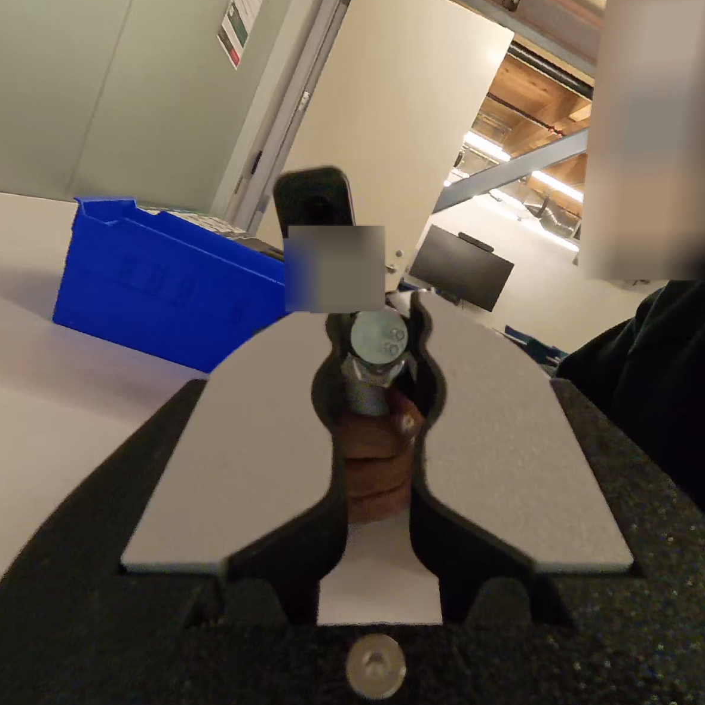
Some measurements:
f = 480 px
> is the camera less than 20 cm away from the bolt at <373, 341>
Yes.
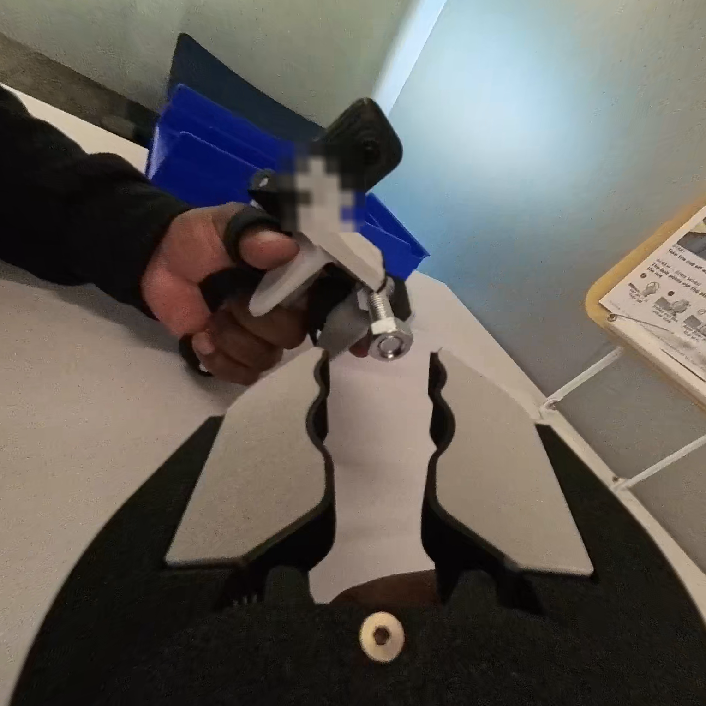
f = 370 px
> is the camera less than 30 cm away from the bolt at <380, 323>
Yes.
